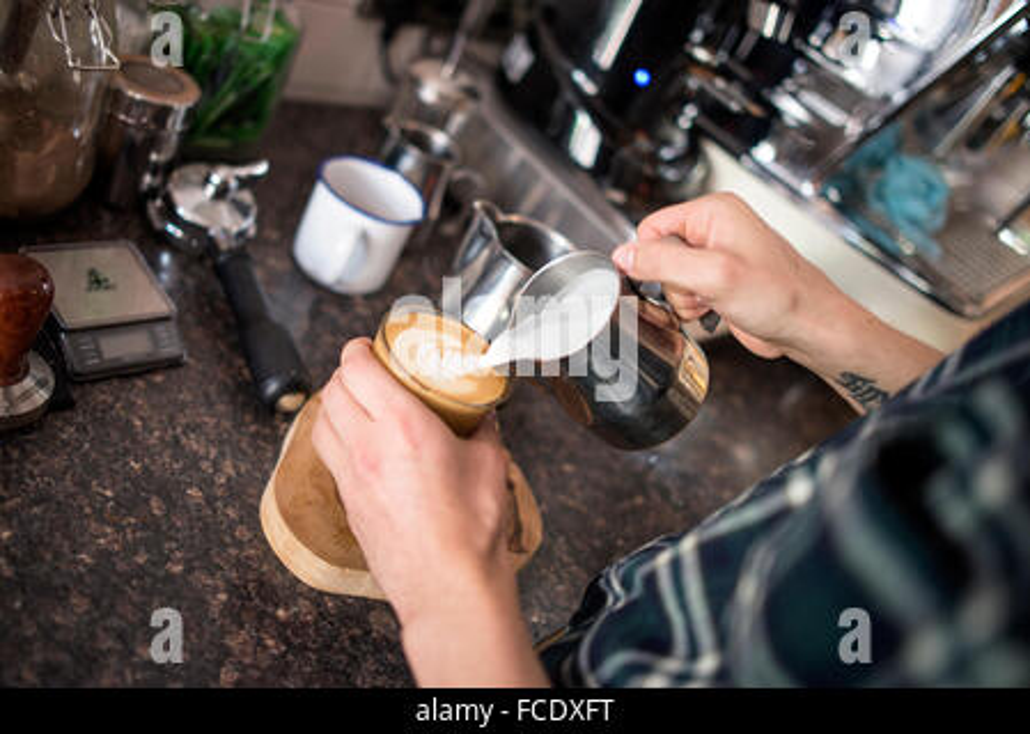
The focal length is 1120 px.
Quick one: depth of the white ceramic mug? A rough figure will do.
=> Approximately 810 mm.
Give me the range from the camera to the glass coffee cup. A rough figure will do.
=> Roughly 658 mm.
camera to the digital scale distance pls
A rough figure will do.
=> Roughly 715 mm from the viewpoint.
